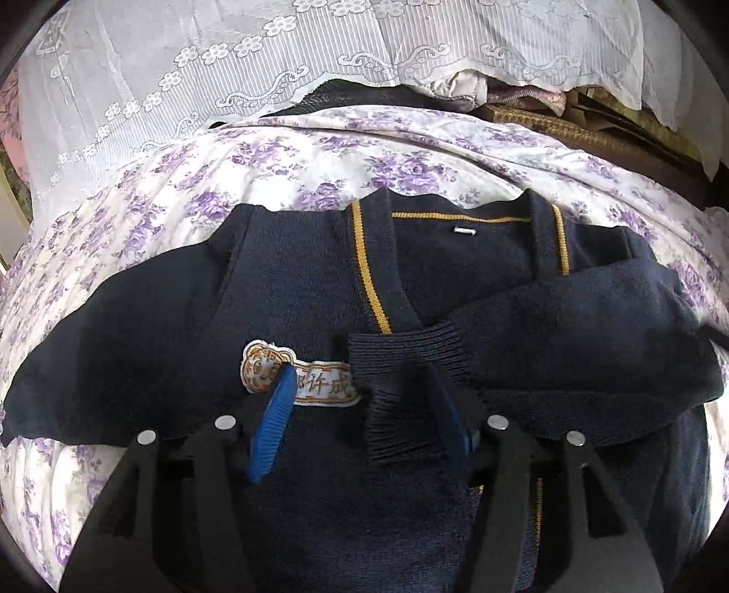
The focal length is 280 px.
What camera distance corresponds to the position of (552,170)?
0.652 feet

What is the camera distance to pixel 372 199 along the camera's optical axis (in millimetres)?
171

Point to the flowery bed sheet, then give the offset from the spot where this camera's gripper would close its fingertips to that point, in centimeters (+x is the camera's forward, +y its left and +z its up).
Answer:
(151, 192), offset (11.6, 25.0, 16.4)

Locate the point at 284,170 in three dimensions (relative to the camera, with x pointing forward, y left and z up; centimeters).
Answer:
(23.9, 7.3, 12.3)

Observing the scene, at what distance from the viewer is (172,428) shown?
97 mm

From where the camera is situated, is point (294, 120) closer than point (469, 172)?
No

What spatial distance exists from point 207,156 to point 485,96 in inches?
16.57

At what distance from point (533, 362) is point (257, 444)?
12.0 centimetres

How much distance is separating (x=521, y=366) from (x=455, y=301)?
0.163 feet

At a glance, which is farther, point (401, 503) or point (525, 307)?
point (525, 307)

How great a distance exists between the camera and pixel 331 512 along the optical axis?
0.263 ft

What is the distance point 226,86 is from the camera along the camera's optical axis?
1.111 ft

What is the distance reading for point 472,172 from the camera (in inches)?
8.31

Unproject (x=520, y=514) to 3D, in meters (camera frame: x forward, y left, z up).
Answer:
(0.039, -0.034, -0.045)

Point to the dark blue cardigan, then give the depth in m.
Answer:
(319, 283), 0.146 m

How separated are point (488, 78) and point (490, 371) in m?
0.453

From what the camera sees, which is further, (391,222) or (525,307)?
(391,222)

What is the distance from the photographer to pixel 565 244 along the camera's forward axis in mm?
151

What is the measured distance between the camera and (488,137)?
0.242m
